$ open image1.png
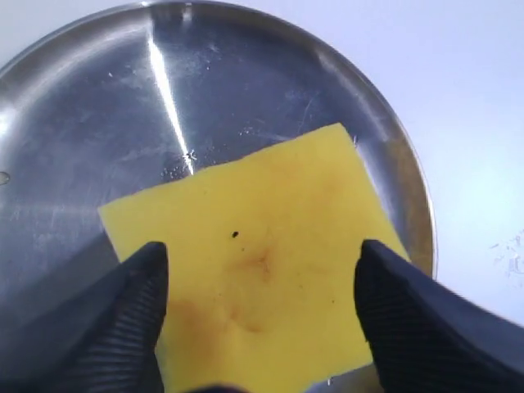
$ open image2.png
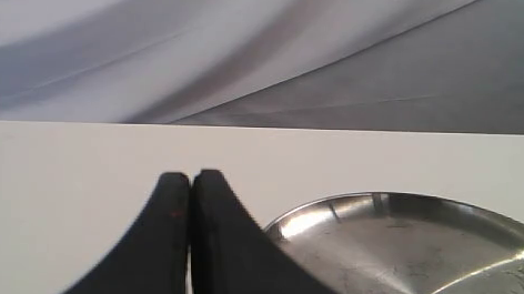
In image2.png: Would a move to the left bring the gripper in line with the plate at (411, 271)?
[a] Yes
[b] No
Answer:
b
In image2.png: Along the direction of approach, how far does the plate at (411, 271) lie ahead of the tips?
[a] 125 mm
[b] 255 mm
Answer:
b
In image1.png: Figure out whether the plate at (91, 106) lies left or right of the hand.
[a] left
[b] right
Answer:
a
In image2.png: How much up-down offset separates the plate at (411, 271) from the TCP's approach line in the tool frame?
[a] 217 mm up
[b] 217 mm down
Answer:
b
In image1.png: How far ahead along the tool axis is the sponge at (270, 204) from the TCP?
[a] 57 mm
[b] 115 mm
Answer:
a
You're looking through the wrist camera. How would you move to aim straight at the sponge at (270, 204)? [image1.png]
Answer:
3 mm to the right / 0 mm up.
